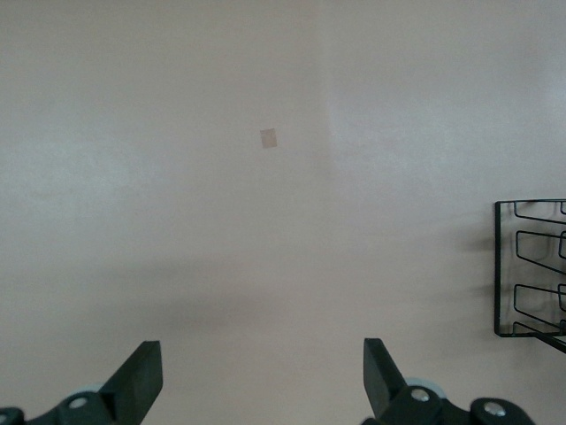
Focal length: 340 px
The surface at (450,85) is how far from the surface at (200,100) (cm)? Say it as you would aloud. forty-one centimetres
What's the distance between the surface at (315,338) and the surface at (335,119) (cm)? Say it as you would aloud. thirty-six centimetres
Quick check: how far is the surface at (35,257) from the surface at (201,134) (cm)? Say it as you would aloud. thirty-five centimetres
